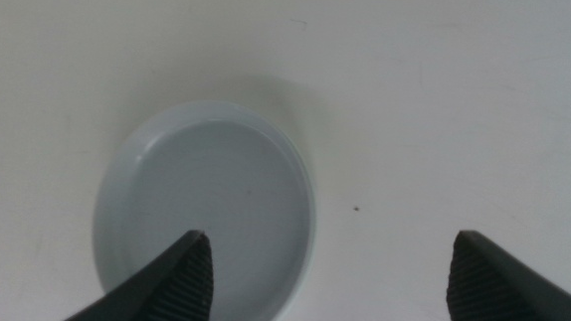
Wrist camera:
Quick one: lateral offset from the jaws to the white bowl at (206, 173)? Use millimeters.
87 mm left or so.
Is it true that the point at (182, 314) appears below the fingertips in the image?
Yes.
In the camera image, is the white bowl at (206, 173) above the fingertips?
Yes.
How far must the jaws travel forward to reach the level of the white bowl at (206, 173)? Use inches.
8.8 in forward.
